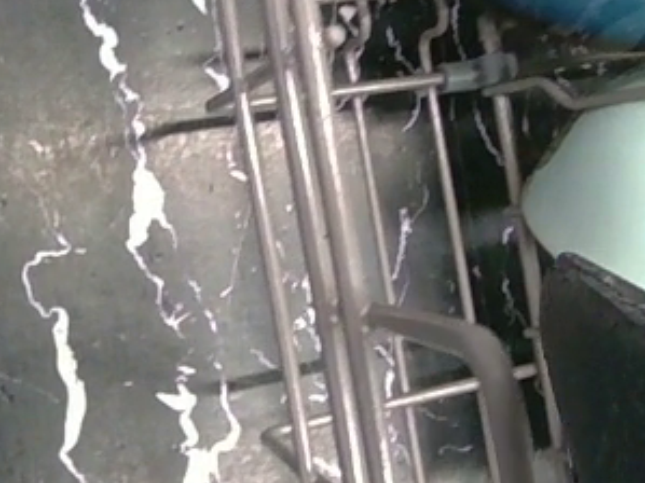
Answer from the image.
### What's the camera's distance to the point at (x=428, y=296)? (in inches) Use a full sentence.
The depth of the point at (x=428, y=296) is 14.5 inches.

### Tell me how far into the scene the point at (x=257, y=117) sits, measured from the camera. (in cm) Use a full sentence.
The camera sees the point at (x=257, y=117) at a depth of 34.2 centimeters.

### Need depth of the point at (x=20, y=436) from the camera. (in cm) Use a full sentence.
The point at (x=20, y=436) has a depth from the camera of 31.6 centimeters.

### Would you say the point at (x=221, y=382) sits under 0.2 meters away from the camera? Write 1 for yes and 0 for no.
0

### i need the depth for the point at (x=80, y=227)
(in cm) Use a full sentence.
In camera coordinates, the point at (x=80, y=227) has a depth of 32.2 centimeters.

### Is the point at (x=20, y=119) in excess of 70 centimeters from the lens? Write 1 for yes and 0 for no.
0

